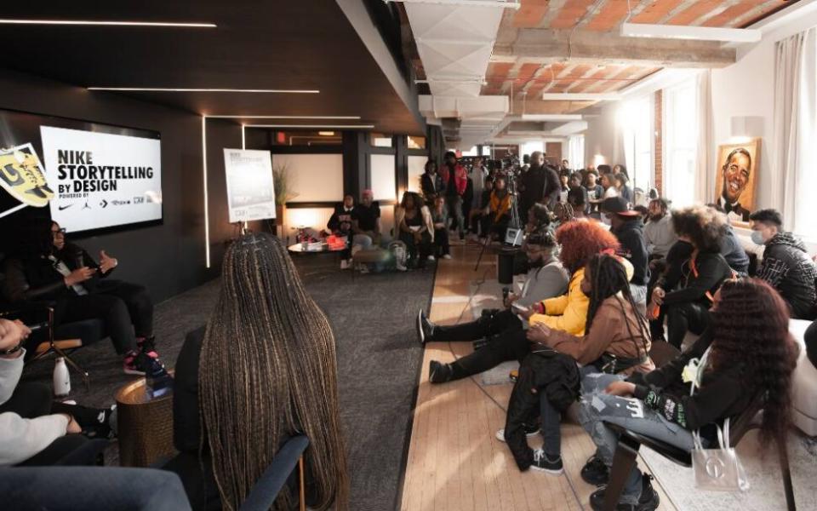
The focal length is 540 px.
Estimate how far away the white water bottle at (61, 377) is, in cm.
355.5
